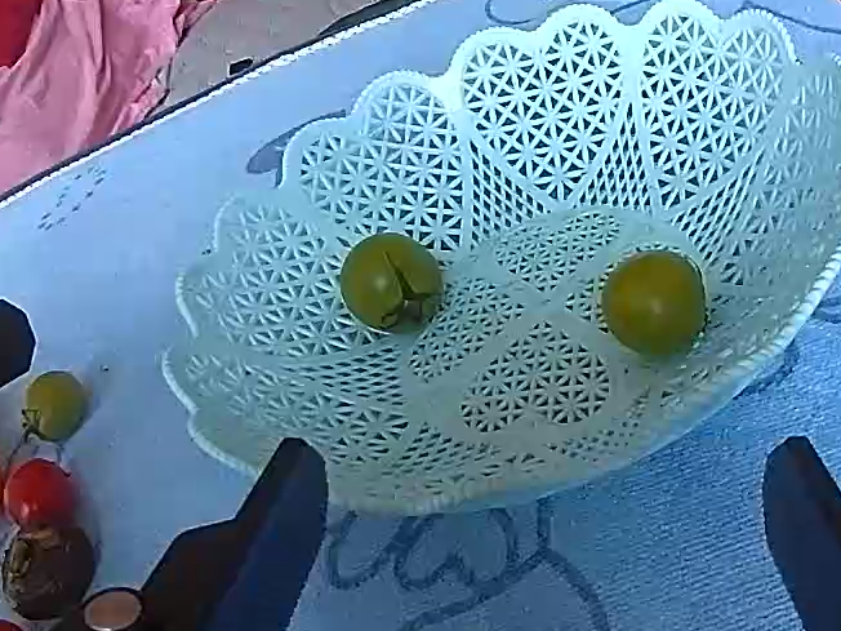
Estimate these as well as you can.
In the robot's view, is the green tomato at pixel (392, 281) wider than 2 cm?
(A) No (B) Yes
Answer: (B) Yes
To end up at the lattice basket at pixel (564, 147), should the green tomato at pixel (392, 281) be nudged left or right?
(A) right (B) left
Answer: (A) right
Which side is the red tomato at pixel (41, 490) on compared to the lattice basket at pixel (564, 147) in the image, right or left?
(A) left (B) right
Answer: (A) left
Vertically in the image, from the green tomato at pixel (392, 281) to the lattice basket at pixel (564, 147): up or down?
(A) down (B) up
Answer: (B) up
